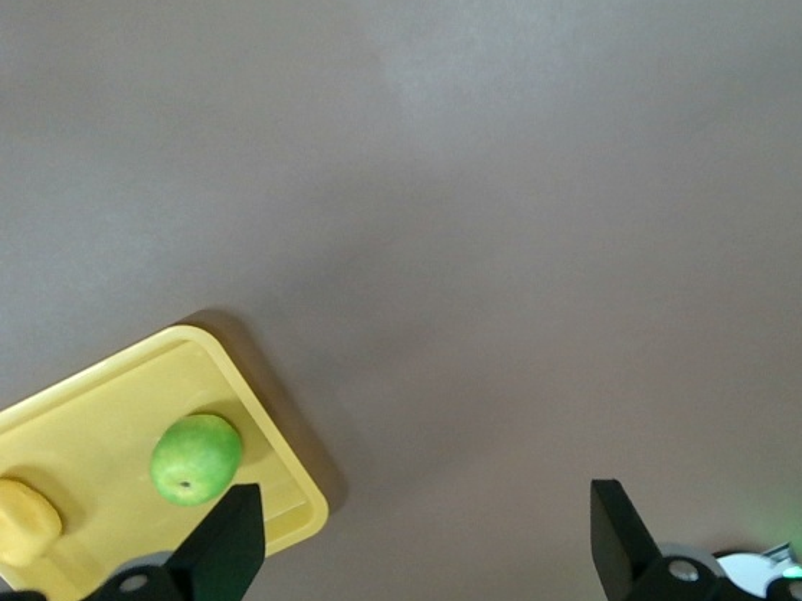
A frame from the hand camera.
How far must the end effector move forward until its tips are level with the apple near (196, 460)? ~33.4 centimeters
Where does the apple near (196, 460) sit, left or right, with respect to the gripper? left
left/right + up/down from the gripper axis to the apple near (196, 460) left 23.2 centimeters, down 13.7 centimeters
